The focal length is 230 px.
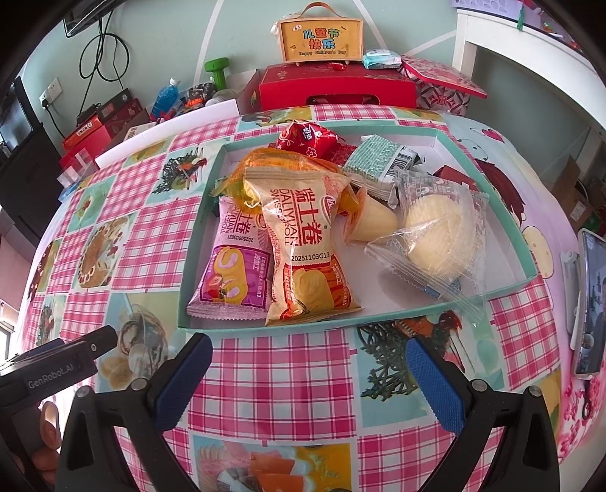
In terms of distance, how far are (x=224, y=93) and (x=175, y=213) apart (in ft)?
1.228

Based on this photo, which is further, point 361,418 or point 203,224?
point 203,224

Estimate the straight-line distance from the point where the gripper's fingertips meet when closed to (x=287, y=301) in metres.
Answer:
0.023

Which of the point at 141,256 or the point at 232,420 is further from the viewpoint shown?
the point at 141,256

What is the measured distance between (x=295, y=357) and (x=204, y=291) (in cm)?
7.8

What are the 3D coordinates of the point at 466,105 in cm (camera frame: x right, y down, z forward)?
(42.0, -42.8, 39.4)

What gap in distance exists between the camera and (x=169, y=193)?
26.3 centimetres

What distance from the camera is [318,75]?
35.7 centimetres

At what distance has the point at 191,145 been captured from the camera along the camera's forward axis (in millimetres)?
304

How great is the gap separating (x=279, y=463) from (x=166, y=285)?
18.0 cm

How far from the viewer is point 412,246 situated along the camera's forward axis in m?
0.129

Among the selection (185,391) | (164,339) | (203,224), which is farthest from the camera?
(203,224)

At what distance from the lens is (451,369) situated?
71 millimetres

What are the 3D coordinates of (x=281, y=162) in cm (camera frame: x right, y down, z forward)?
(-1.8, -7.3, 15.1)

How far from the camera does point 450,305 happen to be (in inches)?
5.11

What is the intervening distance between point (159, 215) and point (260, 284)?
7.61 inches

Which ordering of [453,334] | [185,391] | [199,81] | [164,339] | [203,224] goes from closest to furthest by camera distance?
[185,391] → [453,334] → [164,339] → [203,224] → [199,81]

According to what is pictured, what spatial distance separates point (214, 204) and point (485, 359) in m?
0.268

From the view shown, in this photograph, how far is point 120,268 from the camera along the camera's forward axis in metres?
0.207

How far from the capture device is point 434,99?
0.400 m

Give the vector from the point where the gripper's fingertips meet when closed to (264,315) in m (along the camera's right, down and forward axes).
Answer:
(-0.030, -0.004, 0.024)

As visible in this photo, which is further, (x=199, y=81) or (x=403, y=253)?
(x=199, y=81)

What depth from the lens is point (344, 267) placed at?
0.594 feet

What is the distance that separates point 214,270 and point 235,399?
3.65 inches

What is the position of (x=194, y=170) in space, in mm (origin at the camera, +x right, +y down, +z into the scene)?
(-158, -135, 279)

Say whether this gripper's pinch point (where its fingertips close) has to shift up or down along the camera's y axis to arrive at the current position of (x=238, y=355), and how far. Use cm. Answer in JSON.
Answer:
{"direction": "down", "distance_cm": 2.9}

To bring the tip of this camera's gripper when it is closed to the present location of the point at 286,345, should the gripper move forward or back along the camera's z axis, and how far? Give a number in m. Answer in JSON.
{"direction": "forward", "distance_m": 0.030}
